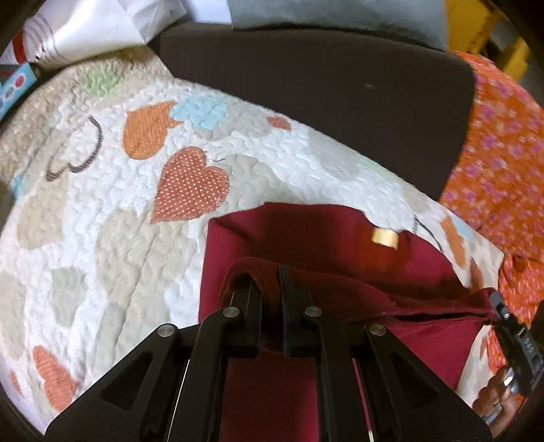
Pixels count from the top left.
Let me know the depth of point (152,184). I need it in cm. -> Roughly 20.8 cm
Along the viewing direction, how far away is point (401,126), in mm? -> Roughly 262 mm
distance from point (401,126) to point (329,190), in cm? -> Roughly 17.6 cm
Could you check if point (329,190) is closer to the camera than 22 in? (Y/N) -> Y
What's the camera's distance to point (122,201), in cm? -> Roughly 19.3 cm
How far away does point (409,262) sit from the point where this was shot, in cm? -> Roughly 23.1 cm
